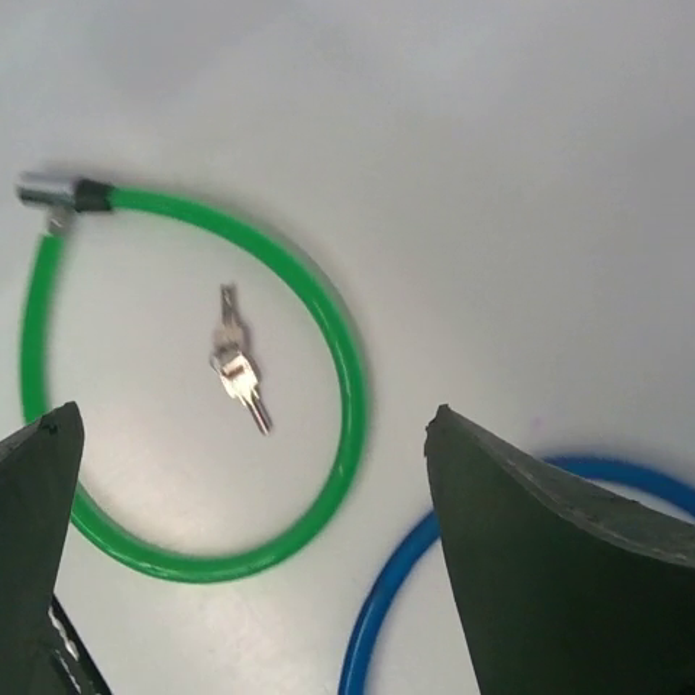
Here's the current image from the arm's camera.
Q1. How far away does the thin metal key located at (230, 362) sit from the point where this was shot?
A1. Approx. 34cm.

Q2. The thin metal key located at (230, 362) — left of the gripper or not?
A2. Yep.

